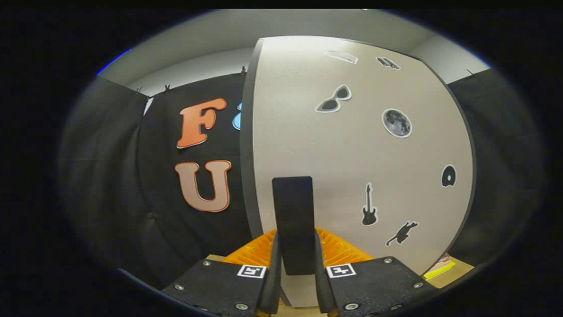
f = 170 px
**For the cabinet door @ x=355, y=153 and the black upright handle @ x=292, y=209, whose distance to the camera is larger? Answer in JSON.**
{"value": "cabinet door"}

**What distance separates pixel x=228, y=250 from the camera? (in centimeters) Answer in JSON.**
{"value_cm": 73.3}

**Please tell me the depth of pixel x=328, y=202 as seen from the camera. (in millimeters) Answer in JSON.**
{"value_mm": 168}

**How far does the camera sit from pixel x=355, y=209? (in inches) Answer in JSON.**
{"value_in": 6.5}

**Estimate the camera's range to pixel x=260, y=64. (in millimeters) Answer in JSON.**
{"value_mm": 206}

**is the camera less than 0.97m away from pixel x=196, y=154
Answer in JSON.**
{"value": true}

